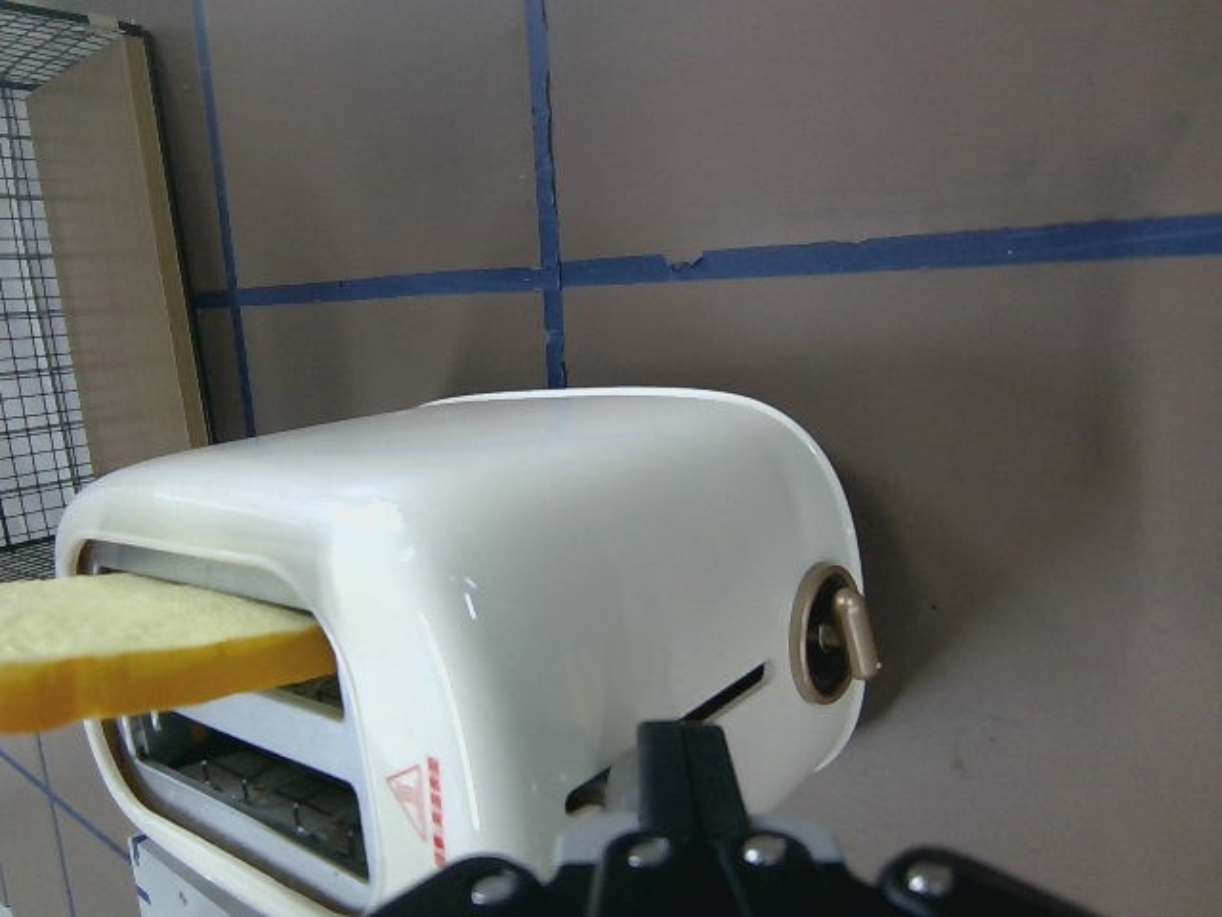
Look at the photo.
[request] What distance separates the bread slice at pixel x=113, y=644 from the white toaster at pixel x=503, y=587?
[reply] 8.3 cm
